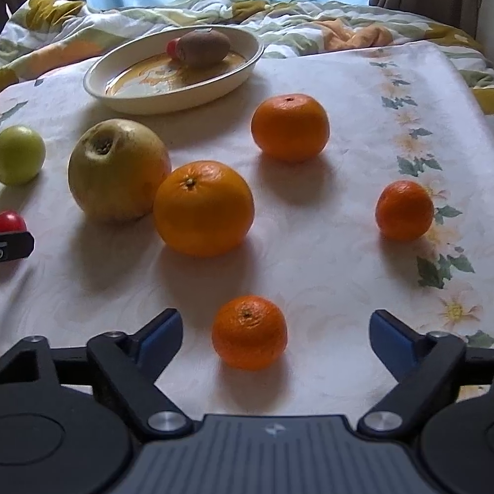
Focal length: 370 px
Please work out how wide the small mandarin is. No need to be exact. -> Probably around 3 centimeters.
